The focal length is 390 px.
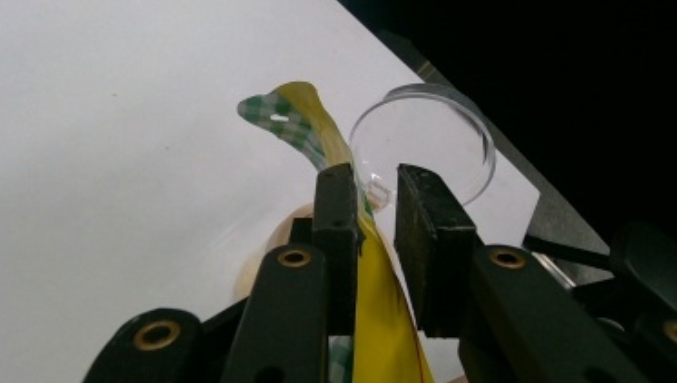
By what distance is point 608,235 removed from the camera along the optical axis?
124.0 centimetres

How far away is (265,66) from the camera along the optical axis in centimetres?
38.0

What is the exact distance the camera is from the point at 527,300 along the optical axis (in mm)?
63

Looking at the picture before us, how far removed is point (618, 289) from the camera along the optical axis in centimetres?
38.8

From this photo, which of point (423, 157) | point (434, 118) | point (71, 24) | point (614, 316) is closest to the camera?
point (434, 118)

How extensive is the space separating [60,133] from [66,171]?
3.0 cm

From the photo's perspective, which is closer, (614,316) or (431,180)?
(431,180)

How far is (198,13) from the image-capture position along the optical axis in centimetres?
37.1

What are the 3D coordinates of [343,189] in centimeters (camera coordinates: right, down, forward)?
(0.1, 0.0, 9.5)

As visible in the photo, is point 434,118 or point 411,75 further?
point 411,75

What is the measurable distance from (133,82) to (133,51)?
0.104 ft

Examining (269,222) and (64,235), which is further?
(269,222)

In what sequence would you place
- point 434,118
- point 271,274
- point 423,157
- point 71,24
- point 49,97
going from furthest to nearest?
point 71,24 → point 49,97 → point 423,157 → point 434,118 → point 271,274

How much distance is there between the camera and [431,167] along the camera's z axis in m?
0.222

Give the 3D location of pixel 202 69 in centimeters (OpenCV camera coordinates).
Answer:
(-12.1, -10.9, 34.8)

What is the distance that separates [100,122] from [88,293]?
0.414 ft

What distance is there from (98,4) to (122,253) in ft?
0.720

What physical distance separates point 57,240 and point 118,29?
7.32 inches

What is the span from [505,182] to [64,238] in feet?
1.422

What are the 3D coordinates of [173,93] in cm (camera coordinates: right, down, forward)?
(-13.8, -8.2, 32.6)

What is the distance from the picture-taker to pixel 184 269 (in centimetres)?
27.5

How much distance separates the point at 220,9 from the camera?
1.261 ft

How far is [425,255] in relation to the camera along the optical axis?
81 millimetres
